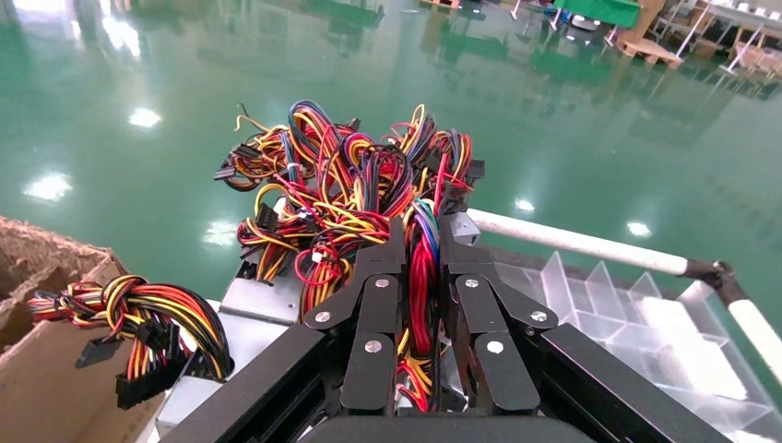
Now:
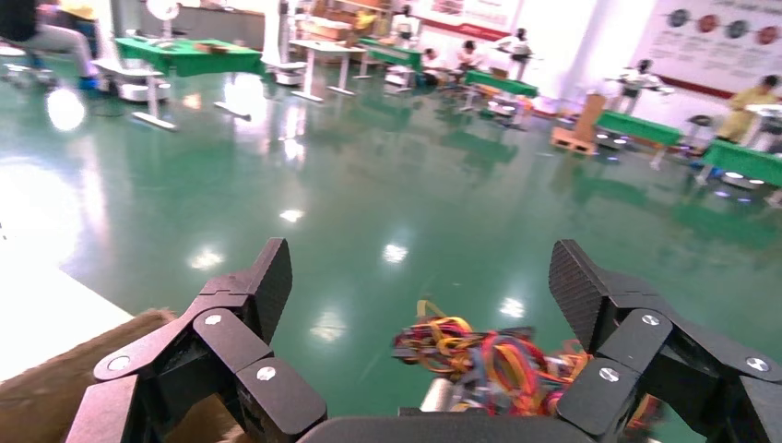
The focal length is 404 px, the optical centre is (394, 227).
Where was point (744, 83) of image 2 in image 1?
out of view
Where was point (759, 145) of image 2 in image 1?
out of view
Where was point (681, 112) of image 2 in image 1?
out of view
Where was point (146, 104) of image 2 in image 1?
out of view
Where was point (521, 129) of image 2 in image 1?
out of view
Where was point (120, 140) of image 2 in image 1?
out of view
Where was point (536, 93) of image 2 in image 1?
out of view
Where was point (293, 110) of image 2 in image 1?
out of view
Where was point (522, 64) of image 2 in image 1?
out of view
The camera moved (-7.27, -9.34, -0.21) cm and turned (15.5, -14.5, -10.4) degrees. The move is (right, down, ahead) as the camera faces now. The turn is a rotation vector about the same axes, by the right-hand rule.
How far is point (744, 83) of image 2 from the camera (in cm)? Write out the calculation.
Match in image 1: out of view, so can't triangulate
Depth by eye ≈ 659.3 cm
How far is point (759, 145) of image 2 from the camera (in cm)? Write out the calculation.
Match in image 1: out of view, so can't triangulate
Depth by eye ≈ 611.6 cm
